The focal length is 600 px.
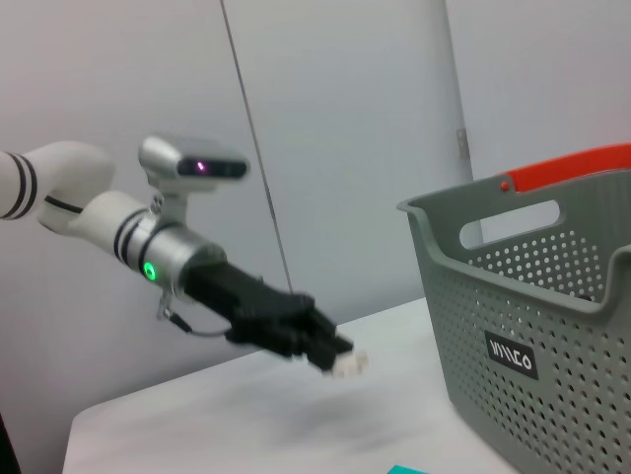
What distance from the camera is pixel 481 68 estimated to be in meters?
0.798

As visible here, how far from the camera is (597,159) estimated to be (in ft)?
1.934

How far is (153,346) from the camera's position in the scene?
2.717ft

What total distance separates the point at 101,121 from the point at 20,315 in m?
0.269

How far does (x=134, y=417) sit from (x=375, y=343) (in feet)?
0.998

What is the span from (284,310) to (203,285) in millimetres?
78

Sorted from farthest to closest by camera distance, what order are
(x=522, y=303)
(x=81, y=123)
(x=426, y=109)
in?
(x=426, y=109), (x=81, y=123), (x=522, y=303)

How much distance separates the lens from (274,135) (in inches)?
32.75

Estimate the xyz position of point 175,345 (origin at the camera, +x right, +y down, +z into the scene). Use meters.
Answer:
(-0.204, 0.148, 0.838)

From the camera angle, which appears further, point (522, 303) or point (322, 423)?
point (322, 423)

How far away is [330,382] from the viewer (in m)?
0.681

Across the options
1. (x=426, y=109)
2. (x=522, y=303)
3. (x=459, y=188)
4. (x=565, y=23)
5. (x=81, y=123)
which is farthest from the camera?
(x=426, y=109)

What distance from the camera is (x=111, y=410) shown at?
29.50 inches

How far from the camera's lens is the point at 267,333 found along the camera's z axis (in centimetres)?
50.7

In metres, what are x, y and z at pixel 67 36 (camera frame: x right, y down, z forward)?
(-0.314, -0.251, 0.747)

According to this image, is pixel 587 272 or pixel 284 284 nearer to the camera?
pixel 587 272

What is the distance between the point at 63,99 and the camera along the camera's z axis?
2.484ft

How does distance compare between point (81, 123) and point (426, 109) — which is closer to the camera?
point (81, 123)

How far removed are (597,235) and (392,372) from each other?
0.849 feet

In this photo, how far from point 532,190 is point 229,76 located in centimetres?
42.9

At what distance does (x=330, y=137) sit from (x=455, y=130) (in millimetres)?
190

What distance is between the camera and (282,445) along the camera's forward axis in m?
0.574

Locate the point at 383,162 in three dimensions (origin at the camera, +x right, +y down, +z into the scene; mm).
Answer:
(90, -112, 875)
